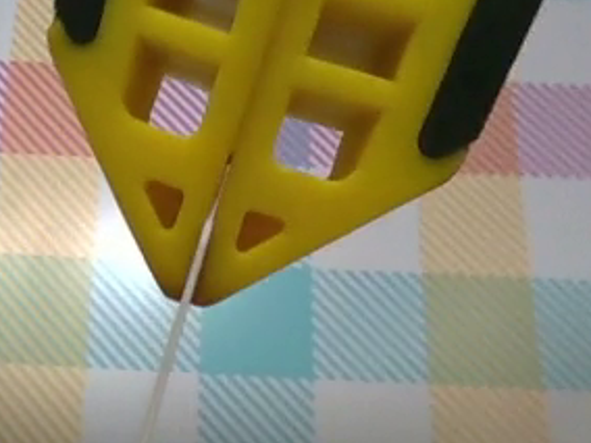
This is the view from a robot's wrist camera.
Between point <234, 154> and point <381, 439>, which is further from where the shot was taken?
Point <381, 439>.

Is point <213, 344> further away from the camera than point <510, 152>?
No.

what depth is point <356, 40> at
Answer in m. No need to be exact.
About 0.10 m.

Which one is closer up, point <229, 38> or point <377, 304>?
Point <229, 38>.

how far apart point <213, 344> and point <510, 152>
Answer in m. No need to be exact.
About 0.31 m.

Estimate, in the real 3D scene, the distance from point <234, 154> to point <381, 439>. Answer in m. No need to be exact.
About 0.58 m.

